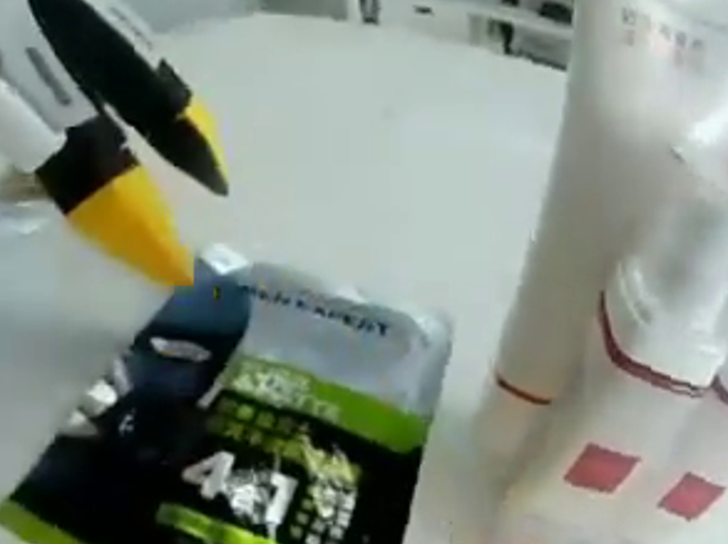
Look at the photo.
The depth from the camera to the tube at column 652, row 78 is 10.3 cm.
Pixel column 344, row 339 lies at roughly 20.7 cm from the camera.
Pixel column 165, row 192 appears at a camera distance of 29.6 cm.
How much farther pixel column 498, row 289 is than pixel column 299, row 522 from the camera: 12.0 cm.
